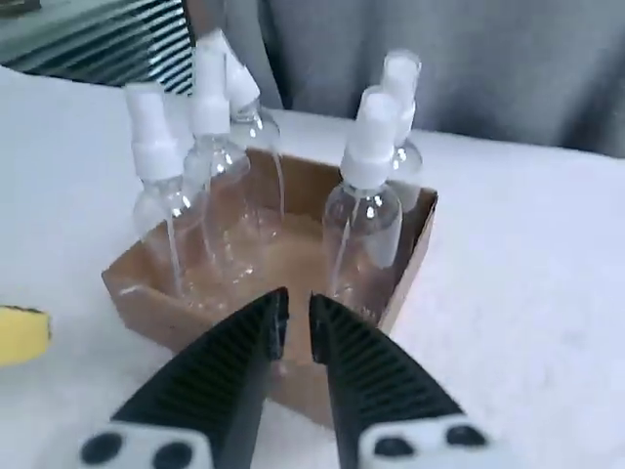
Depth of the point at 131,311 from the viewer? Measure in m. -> 0.251 meters.
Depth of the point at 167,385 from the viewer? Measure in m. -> 0.090 meters.
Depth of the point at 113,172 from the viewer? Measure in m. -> 0.405 meters.
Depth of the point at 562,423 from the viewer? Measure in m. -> 0.220 meters.
